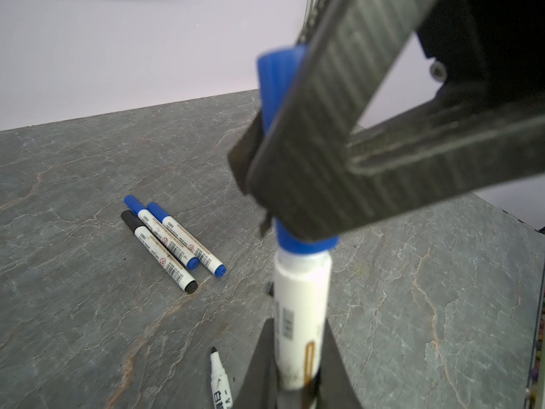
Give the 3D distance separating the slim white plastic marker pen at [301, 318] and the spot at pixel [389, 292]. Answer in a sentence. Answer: In the real scene, the slim white plastic marker pen at [301, 318] and the spot at pixel [389, 292] are separated by 269 mm, point to point.
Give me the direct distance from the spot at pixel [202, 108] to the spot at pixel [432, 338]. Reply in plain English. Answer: Straight-line distance, the spot at pixel [202, 108] to the spot at pixel [432, 338]: 561 mm.
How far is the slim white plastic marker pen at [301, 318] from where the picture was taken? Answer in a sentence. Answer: The distance from the camera to the slim white plastic marker pen at [301, 318] comes out to 59 mm.
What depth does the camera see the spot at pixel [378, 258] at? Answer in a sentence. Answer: The spot at pixel [378, 258] lies at roughly 310 mm from the camera.
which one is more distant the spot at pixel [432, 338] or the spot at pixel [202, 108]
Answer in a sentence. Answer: Of the spot at pixel [432, 338] and the spot at pixel [202, 108], the more remote from the camera is the spot at pixel [202, 108].
